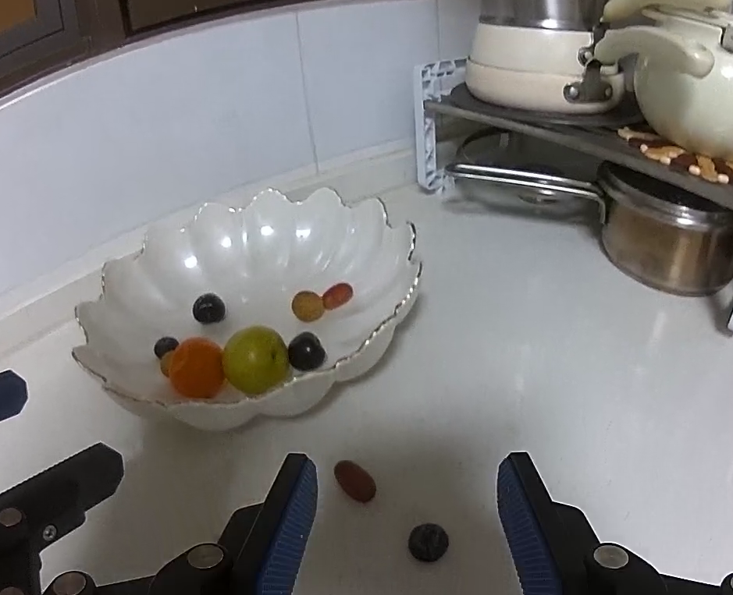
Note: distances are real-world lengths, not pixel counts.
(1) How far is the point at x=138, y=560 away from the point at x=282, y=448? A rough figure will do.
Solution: 12 cm
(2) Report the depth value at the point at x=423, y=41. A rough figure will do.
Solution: 55 cm
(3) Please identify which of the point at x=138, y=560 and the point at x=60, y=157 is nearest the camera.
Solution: the point at x=138, y=560
